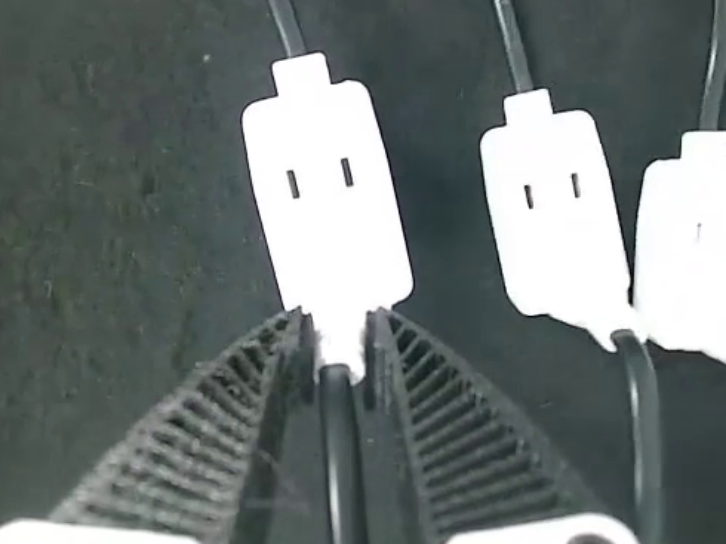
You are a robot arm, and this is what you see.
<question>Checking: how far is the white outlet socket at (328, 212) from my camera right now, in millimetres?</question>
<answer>140 millimetres</answer>
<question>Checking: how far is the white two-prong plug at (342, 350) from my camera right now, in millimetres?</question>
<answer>134 millimetres</answer>
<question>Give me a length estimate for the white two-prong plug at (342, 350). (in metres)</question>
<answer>0.06 metres</answer>
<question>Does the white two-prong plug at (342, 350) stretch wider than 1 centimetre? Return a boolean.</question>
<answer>true</answer>
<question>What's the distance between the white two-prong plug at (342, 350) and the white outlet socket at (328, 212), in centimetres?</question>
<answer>3 centimetres</answer>
